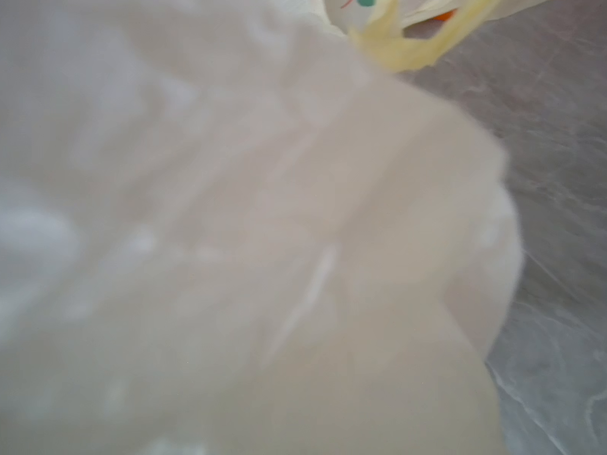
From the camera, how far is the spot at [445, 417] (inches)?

5.9in.

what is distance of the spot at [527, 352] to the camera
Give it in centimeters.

16.2cm.

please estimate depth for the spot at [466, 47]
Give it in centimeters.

21.6cm.

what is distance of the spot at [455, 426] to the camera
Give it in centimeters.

15.1cm.

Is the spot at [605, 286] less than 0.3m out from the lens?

Yes.

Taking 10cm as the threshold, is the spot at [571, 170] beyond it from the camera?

Yes.

